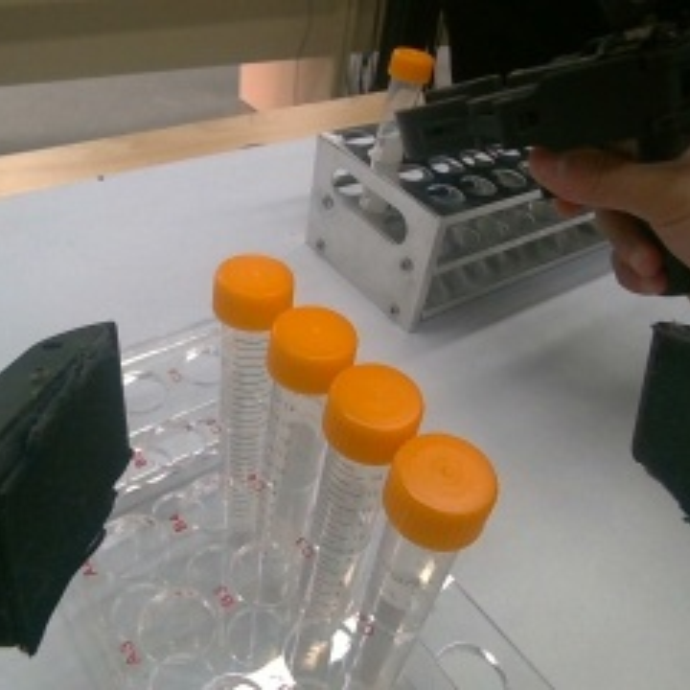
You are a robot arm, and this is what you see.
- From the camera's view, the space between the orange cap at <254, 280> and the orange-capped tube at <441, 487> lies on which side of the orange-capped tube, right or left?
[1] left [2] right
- 1
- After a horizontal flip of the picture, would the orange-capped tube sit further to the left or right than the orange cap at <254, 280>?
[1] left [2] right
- 1
